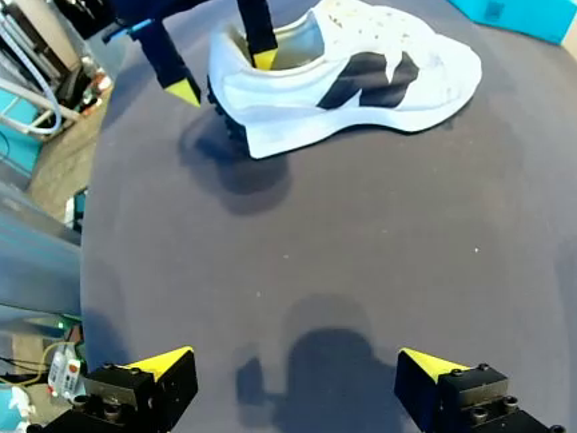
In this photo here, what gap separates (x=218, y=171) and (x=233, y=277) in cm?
10.6

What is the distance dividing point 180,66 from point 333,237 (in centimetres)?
18.5

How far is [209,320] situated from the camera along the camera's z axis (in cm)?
21.7

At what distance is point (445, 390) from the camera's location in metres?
0.060

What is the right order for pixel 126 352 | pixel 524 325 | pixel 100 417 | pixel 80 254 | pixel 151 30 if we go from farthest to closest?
pixel 80 254 → pixel 126 352 → pixel 524 325 → pixel 151 30 → pixel 100 417

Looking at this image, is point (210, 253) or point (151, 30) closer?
point (151, 30)

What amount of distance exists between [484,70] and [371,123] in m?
0.226

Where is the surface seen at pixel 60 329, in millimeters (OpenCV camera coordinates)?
(-611, 272, 517)

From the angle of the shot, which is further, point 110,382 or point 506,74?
point 506,74

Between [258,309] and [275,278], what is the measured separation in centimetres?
2.9

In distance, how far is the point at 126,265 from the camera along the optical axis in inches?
9.78

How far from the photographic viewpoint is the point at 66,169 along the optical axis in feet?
4.795

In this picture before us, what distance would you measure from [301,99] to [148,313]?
23.2cm

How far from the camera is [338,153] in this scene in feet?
0.846

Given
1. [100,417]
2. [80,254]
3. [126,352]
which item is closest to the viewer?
[100,417]

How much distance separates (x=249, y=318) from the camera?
213 mm

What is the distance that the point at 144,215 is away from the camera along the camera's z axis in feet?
0.873

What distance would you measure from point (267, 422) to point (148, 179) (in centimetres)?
26.8

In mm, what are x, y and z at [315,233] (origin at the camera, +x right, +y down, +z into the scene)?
(23, 14, 232)

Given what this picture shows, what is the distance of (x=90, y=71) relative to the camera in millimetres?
1733

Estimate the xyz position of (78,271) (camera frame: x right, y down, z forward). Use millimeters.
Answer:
(-488, 110, 508)

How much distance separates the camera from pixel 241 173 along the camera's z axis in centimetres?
26.5
